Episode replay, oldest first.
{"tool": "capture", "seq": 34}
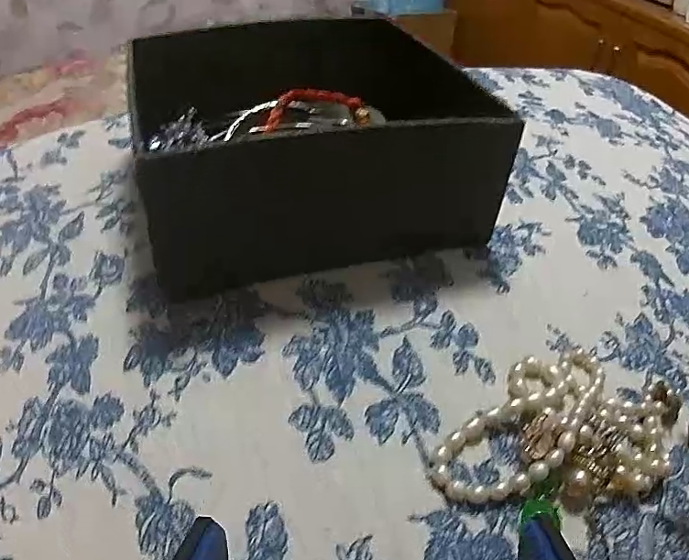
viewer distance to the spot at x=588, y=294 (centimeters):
21
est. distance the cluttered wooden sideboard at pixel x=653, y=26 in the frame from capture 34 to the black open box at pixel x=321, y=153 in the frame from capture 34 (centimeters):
143
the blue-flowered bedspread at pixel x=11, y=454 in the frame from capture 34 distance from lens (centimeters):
14
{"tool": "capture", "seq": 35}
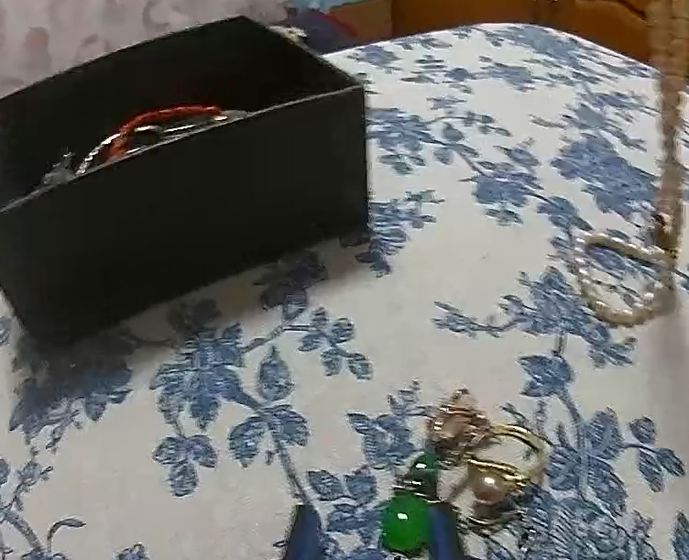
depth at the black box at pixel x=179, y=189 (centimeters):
16
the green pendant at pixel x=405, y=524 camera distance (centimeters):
12
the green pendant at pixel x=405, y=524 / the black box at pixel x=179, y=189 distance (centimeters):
11
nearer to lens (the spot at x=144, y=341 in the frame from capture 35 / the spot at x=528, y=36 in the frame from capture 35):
spot at x=144, y=341 in the frame from capture 35
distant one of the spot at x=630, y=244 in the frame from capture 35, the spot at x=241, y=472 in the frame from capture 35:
spot at x=630, y=244 in the frame from capture 35
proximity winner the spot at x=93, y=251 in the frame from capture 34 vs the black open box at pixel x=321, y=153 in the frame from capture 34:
black open box at pixel x=321, y=153 in the frame from capture 34
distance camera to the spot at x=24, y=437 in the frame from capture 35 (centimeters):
15
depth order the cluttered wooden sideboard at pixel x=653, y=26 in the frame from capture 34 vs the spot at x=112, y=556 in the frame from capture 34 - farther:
cluttered wooden sideboard at pixel x=653, y=26 in the frame from capture 34
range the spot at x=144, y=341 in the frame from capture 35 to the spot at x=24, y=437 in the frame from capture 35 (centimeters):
5
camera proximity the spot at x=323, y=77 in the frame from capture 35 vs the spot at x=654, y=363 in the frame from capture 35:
spot at x=654, y=363 in the frame from capture 35
